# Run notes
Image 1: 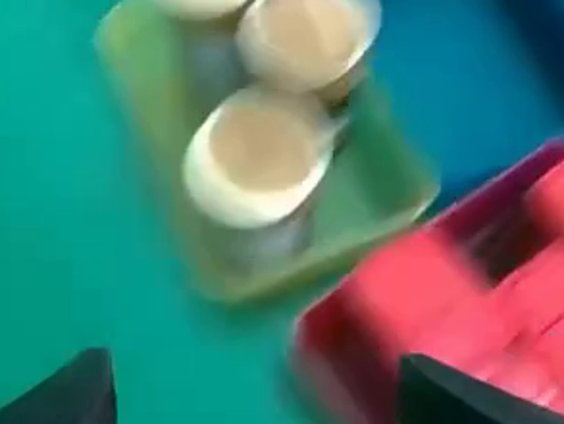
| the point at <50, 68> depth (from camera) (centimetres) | 42.1 |
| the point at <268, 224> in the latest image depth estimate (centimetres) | 26.8 |
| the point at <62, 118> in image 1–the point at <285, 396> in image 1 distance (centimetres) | 23.1 |
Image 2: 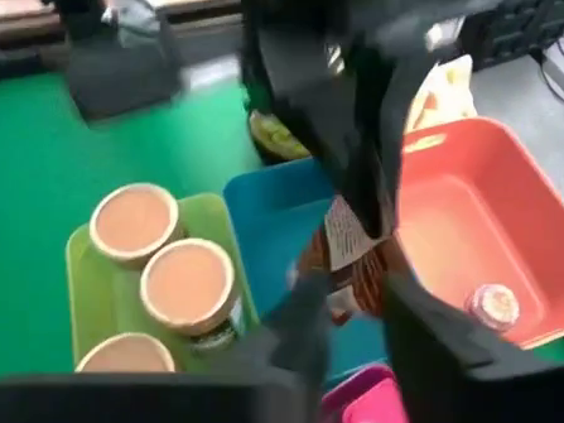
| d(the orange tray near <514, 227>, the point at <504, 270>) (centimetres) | 4.4 |
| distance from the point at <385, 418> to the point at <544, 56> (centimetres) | 220.1 |
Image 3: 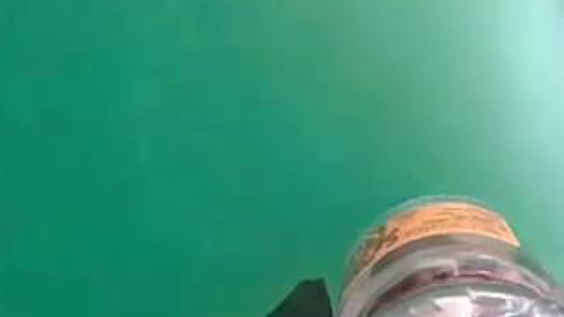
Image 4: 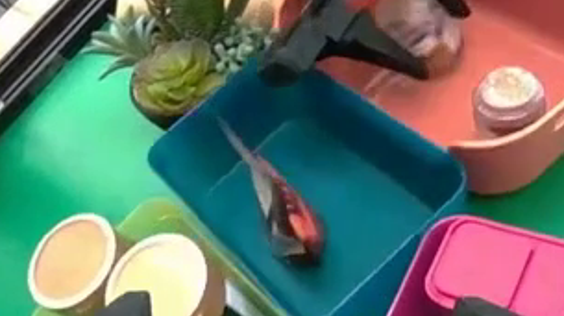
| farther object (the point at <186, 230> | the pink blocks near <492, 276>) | point at <186, 230> |
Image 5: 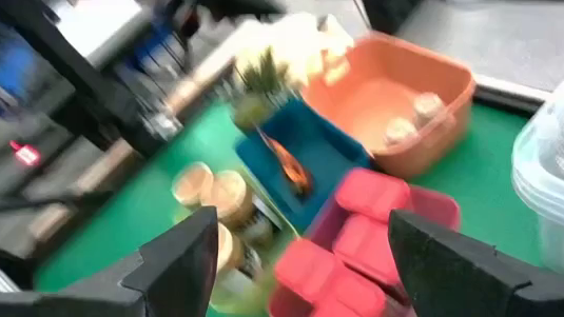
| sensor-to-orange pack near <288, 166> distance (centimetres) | 45.7 |
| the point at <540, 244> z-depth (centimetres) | 31.1 |
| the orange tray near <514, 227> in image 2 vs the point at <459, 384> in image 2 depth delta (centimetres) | 31.9 |
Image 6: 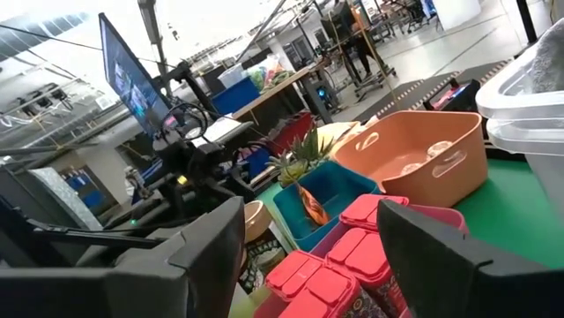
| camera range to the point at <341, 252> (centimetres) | 25.1 |
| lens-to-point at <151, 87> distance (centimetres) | 100.8 |
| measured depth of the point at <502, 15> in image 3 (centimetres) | 16.8 |
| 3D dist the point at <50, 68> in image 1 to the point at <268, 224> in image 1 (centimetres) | 24.0 |
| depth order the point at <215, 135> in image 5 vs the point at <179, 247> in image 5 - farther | point at <215, 135> in image 5 |
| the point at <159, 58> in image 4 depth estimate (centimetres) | 44.9 |
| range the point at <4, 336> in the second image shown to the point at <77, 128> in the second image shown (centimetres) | 23.3 |
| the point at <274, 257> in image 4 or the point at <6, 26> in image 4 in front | point at <274, 257> in image 4 |
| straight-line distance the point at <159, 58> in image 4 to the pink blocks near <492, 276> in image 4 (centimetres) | 28.7 |
